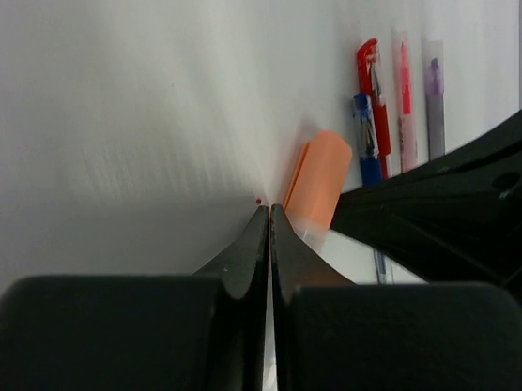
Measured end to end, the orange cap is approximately 0.040m.
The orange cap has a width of 0.022m.
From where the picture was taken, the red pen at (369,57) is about 0.202m away.
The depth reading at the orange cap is 0.160m.
